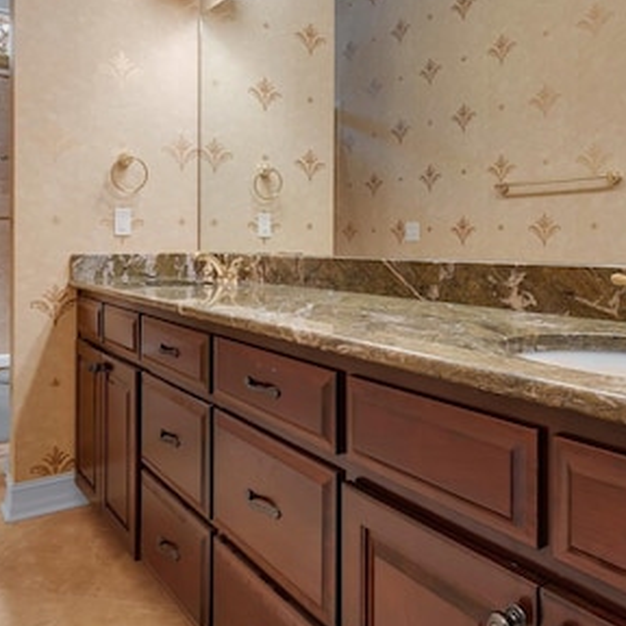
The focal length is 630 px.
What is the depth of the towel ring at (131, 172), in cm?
235.7
